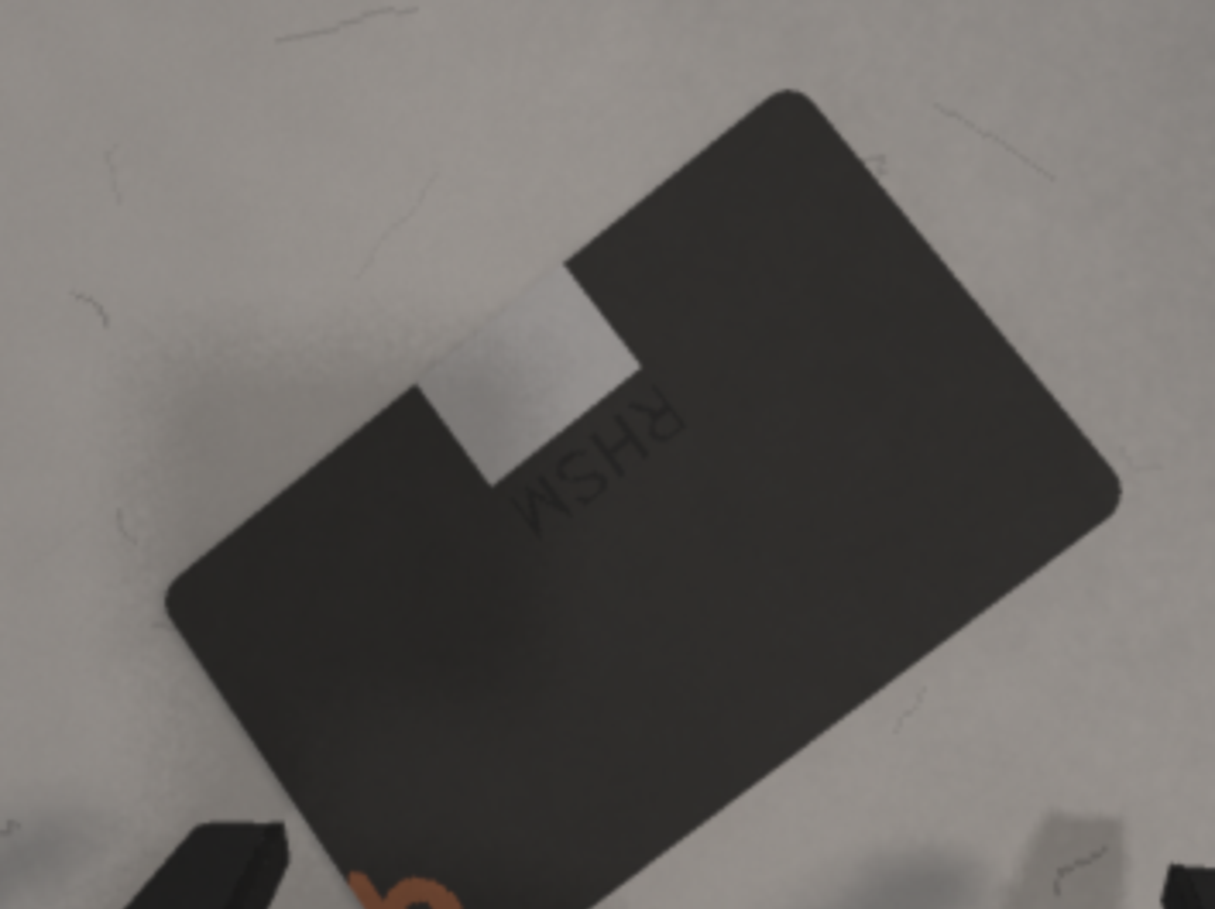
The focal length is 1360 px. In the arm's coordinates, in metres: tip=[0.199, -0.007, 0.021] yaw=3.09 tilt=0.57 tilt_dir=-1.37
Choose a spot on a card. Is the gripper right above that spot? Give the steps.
Card: pixel (636, 547)
Where the gripper would land: (767, 817)
Gap right in the picture ≈ -0.014 m
Gap up in the picture ≈ 0.026 m
Picture right, in the arm's axes = (cos(yaw), sin(yaw)) = (cos(3.09), sin(3.09)) = (-0.999, 0.052)
Picture up, in the arm's axes = (-sin(yaw), cos(yaw)) = (-0.052, -0.999)
Move = gap right × picture right + gap up × picture up = -0.014 × (-0.999, 0.052) + 0.026 × (-0.052, -0.999) = (0.013, -0.027) m
Goal = tip + move = (0.199, -0.007) + (0.013, -0.027) = (0.212, -0.034) m
Distance to move = √(0.013² + (-0.027)²) = 0.030 m
Lined up (within 0.02 m)? 0.030 ≥ 0.02, so no
